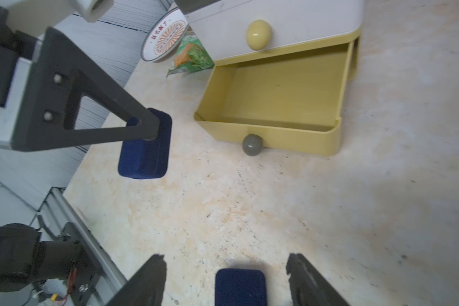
From this photo, how wide is the grey knob located at 252,142? Use metres.
0.027 m
Which is farther away in this picture, the grey knob located at 252,142 or the green snack packet located at 192,59?
the green snack packet
how far away is the green snack packet located at 192,59 from the pulled-out yellow plastic drawer located at 276,98
Use metres.
0.212 m
